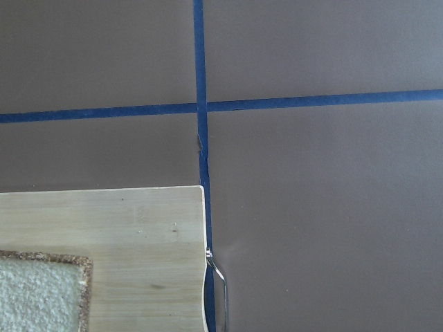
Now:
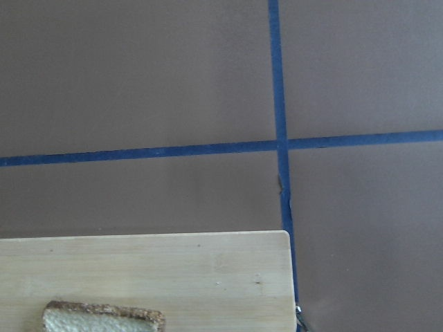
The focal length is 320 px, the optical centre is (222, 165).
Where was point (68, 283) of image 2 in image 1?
[4, 234]
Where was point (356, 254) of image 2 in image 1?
[264, 205]
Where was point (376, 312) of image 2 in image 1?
[279, 255]
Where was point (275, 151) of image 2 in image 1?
[195, 113]
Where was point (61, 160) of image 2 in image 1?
out of view
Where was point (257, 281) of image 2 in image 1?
[174, 230]
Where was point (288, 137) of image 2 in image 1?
[207, 100]
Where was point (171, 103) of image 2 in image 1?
[97, 66]
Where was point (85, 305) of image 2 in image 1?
[19, 253]
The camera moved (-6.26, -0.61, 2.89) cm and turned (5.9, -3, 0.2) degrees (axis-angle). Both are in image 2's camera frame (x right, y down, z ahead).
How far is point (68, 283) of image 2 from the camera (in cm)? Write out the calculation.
Match in image 1: (4, 234)
Lens distortion: small
Without the rotation = (4, 234) rotated by (-5.9, 3, -0.2) degrees = (22, 267)
Shift in x = 22 − 68 = -46 px
Pixels from centre = 22 − 222 = -200 px
Depth = (focal length × move right − pixels from centre × move ahead) ÷ shift = (320 × (-6.26) − (-200) × 2.89) ÷ (-46) = (-2003.2 − (-578)) ÷ (-46) = -1425.2 ÷ (-46) = 31.0 cm
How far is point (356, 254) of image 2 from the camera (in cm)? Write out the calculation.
Match in image 1: (264, 205)
Lens distortion: small
Without the rotation = (264, 205) rotated by (-5.9, 3, -0.2) degrees = (282, 239)
Shift in x = 282 − 356 = -74 px
Pixels from centre = 282 − 222 = 60 px
Depth = (focal length × move right − pixels from centre × move ahead) ÷ shift = (320 × (-6.26) − 60 × 2.89) ÷ (-74) = (-2003.2 − 173.4) ÷ (-74) = -2176.6 ÷ (-74) = 29.4 cm
